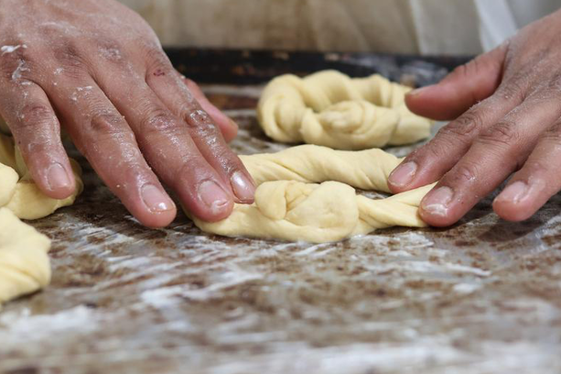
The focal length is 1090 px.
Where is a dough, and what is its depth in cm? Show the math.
Pixel: (319, 202)
Edges: (191, 216), (431, 185)
Span in the image = √((431 − 191)² + (216 − 185)²) = 242 px
Real span ≈ 12.2 cm
Depth = focal length × real span / span in the image = 1090 × 12.2 / 242 = 55.0 cm
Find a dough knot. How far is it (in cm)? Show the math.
Pixel: (339, 111)
Edges: (259, 104), (431, 122)
Span in the image = √((431 − 259)² + (122 − 104)²) = 173 px
Real span ≈ 11.1 cm
Depth = focal length × real span / span in the image = 1090 × 11.1 / 173 = 69.9 cm
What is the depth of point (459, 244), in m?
0.54
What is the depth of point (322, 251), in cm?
53.6
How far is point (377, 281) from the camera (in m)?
0.51
